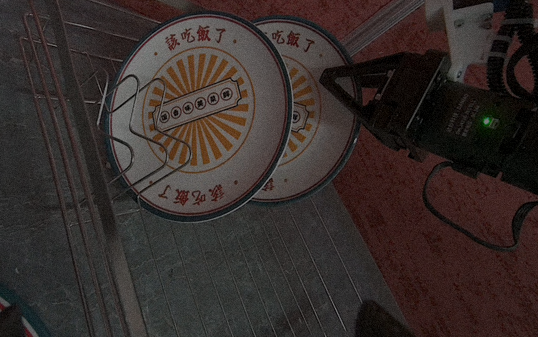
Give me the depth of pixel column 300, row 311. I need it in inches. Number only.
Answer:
18.4
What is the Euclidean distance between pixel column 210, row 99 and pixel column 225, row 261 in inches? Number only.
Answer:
7.2
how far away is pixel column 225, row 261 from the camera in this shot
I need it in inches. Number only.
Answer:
15.5
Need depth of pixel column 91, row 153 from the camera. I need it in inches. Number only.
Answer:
6.9
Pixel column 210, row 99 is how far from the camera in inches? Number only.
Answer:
11.8
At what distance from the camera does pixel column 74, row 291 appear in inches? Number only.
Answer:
9.5
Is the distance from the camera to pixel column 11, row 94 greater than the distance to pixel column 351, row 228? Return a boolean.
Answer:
false
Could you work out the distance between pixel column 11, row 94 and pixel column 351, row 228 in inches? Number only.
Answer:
25.2
